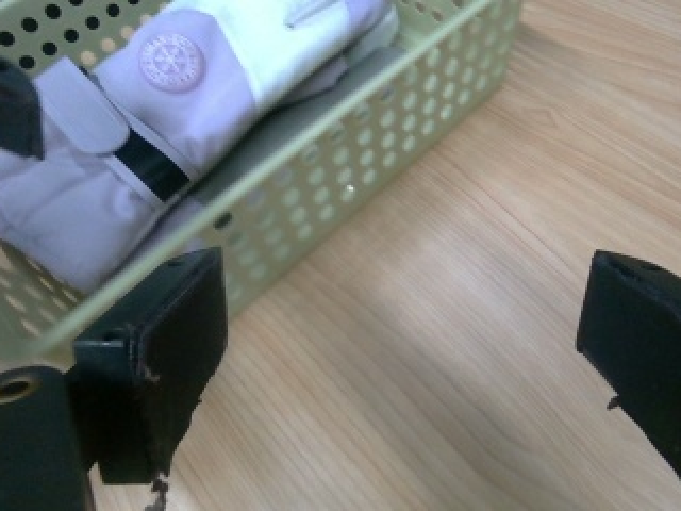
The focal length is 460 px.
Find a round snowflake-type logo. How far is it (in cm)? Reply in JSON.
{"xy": [171, 58], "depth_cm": 22.8}
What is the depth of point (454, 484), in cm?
18.9
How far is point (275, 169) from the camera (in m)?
0.175
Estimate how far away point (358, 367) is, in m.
0.216
